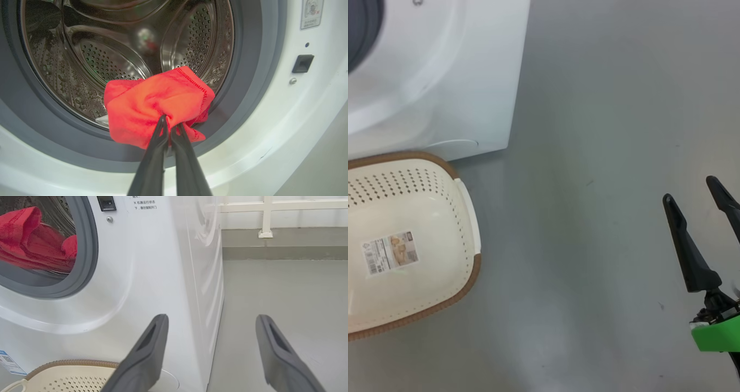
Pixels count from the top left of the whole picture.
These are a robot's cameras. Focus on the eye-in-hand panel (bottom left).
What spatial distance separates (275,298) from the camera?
0.732 m

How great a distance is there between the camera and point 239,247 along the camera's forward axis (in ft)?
3.104

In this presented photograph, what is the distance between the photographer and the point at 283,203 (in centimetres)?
88.5

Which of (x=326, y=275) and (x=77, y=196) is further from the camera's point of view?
(x=326, y=275)

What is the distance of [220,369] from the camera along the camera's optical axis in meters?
0.565

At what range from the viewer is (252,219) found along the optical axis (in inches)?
40.01

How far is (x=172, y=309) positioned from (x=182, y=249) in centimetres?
10.2

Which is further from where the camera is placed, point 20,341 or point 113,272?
point 20,341

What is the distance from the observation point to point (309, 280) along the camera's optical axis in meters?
0.768

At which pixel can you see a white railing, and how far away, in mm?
[322, 204], 843 mm

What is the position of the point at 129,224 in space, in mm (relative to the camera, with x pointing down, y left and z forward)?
(-90, 57, 289)

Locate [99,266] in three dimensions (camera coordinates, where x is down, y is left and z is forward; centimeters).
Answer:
(-4.4, 11.7, 36.6)

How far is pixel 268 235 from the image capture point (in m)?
0.961

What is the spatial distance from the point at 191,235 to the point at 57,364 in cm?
42.1

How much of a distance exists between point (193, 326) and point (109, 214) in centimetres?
20.9

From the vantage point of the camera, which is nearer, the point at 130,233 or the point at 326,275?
the point at 130,233

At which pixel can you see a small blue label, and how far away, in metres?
[7,359], 0.634 metres

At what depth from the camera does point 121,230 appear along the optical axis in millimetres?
311

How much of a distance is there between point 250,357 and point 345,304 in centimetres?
37.5
